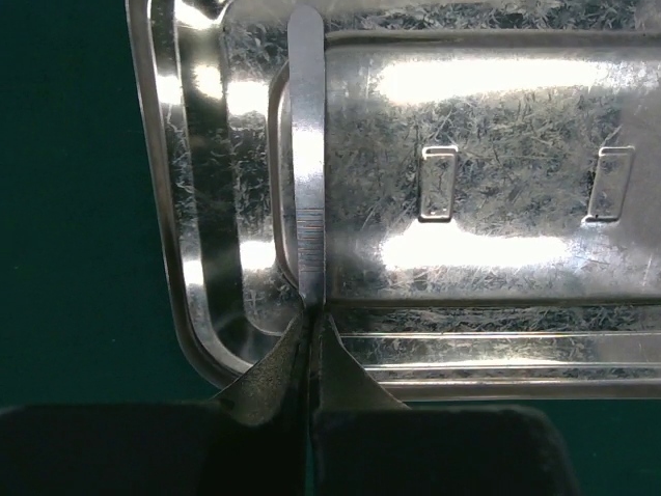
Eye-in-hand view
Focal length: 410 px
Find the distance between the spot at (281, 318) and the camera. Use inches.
6.3 in.

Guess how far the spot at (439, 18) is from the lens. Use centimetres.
12.2 cm.

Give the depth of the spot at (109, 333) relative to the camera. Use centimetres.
15.9 cm.

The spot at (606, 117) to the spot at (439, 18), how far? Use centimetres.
6.4 cm.

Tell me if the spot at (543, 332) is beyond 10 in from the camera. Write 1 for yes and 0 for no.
0

